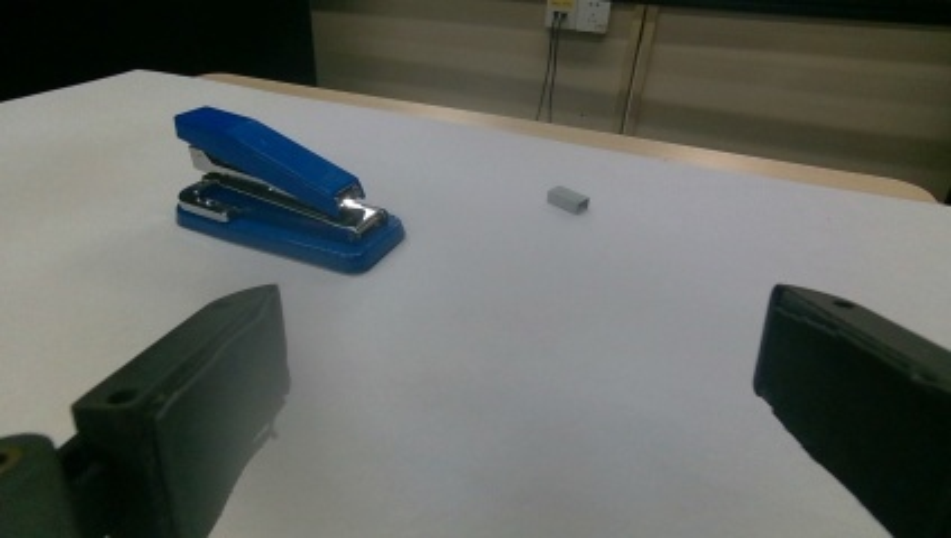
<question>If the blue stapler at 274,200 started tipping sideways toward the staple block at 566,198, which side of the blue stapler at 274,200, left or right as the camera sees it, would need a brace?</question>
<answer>Right</answer>
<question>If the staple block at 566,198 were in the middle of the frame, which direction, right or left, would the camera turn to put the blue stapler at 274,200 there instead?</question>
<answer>Left</answer>
